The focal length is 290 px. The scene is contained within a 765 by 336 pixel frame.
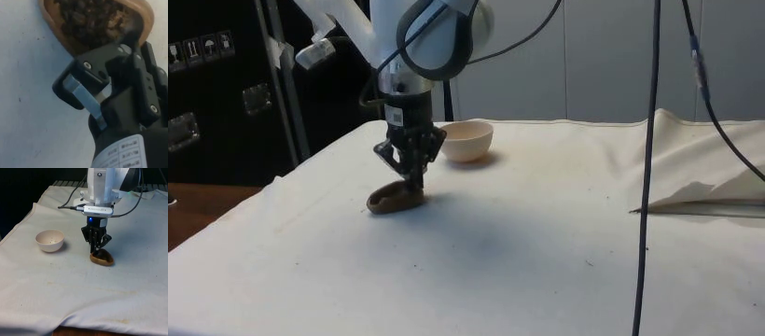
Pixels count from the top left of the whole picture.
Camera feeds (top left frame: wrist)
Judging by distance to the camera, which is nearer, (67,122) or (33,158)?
(67,122)

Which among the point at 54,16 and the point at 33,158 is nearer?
the point at 54,16

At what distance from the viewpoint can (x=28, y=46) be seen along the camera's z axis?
0.272 metres

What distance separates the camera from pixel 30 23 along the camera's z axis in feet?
0.850

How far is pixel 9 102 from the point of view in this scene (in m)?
0.308

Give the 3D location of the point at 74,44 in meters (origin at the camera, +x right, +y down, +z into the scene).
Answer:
(-0.009, -0.037, 0.278)

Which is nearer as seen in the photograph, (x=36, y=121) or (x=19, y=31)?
(x=19, y=31)

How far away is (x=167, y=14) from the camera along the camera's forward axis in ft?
0.845

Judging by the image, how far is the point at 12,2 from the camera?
24.8cm

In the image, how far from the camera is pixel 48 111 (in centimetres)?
31.7

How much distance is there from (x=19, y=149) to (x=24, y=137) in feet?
0.069

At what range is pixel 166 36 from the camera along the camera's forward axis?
0.270 metres

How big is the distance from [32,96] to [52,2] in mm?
106

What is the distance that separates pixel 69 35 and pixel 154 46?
0.080 m

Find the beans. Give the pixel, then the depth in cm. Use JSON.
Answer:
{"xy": [85, 16], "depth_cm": 26.2}

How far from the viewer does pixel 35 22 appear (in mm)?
259

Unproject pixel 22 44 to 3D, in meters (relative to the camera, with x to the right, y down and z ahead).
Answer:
(-0.056, -0.036, 0.270)
